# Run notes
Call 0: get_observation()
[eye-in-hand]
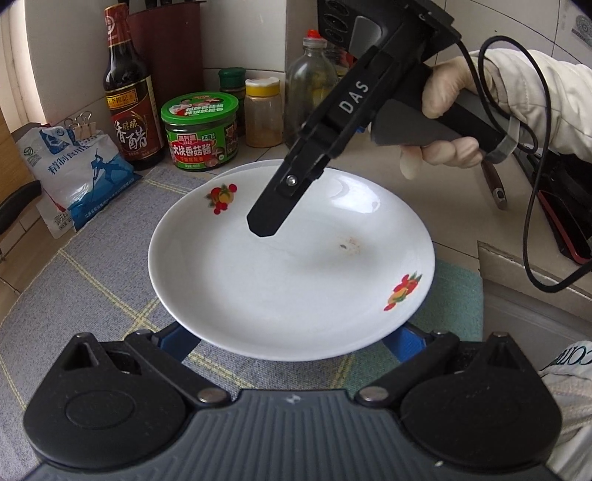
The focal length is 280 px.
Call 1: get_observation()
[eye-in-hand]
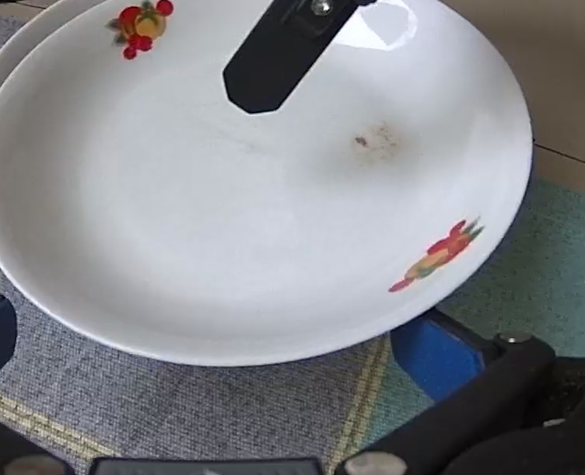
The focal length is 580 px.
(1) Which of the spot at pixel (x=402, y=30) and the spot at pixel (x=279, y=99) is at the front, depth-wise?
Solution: the spot at pixel (x=279, y=99)
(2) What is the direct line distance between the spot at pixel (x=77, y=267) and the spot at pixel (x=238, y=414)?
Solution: 7.2 cm
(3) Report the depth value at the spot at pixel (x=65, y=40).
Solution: 20.0 cm
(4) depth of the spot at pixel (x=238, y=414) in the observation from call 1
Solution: 18.3 cm
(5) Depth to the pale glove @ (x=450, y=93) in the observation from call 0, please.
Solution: 13.2 cm
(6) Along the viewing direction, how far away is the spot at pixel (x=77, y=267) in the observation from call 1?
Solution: 15.2 cm
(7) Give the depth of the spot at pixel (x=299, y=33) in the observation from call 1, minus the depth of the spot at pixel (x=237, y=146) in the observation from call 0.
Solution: -24.3 cm
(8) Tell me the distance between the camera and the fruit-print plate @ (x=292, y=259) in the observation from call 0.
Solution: 18.3 cm
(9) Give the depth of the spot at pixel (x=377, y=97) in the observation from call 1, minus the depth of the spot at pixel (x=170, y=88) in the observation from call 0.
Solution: -10.7 cm
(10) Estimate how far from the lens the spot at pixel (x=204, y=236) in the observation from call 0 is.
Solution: 18.5 cm
